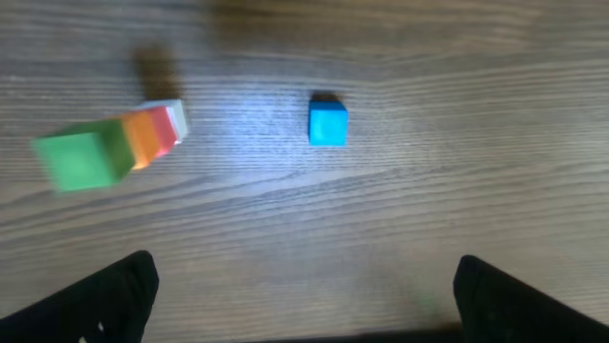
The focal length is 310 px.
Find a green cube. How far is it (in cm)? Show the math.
Pixel: (86, 155)
Opposite edges: (75, 126), (94, 187)
Size in pixels = sqrt((94 - 75)^2 + (187 - 126)^2) = 64 px
Real size ≈ 2.8 cm
Depth = focal length * real size / size in pixels = 310 * 2.8 / 64 = 13.6 cm
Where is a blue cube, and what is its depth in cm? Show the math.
Pixel: (328, 113)
Opposite edges: (309, 123), (347, 123)
Size in pixels = 347 - 309 = 38 px
Real size ≈ 2.6 cm
Depth = focal length * real size / size in pixels = 310 * 2.6 / 38 = 21.2 cm
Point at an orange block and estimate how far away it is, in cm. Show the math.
Pixel: (138, 124)
Opposite edges: (135, 111), (148, 164)
Size in pixels = sqrt((148 - 135)^2 + (164 - 111)^2) = 55 px
Real size ≈ 2.9 cm
Depth = focal length * real size / size in pixels = 310 * 2.9 / 55 = 16.3 cm
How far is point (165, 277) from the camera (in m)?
0.298
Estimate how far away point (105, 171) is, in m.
0.139
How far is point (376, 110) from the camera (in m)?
0.240
